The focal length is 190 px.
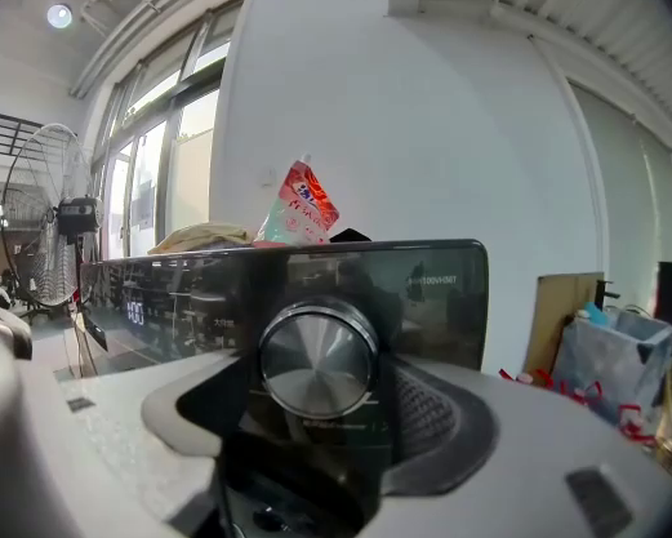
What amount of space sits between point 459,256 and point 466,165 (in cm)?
97.5

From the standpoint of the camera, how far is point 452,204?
2.586ft

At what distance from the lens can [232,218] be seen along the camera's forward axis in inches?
36.95

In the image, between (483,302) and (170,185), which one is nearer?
(483,302)

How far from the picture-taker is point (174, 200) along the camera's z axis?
1.374 meters

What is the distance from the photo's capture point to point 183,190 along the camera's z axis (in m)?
1.342

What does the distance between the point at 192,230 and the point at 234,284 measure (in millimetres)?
365

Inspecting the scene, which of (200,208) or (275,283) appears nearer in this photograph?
(275,283)

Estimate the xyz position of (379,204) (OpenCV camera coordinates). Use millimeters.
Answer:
(198, -285, 835)

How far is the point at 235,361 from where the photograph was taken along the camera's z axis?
0.072 metres

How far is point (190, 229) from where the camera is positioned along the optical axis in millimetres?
350

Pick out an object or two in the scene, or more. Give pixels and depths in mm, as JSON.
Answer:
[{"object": "dial", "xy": [319, 355], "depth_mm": 82}]

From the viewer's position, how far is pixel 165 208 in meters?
1.398

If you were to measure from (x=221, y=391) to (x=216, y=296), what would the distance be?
0.188 ft

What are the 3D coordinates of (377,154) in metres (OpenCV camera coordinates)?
(0.196, -0.523, 0.808)

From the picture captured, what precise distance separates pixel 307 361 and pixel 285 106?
1.209 m

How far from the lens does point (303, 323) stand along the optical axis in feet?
0.273

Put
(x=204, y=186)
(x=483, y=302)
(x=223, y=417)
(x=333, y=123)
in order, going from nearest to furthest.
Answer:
(x=223, y=417)
(x=483, y=302)
(x=333, y=123)
(x=204, y=186)
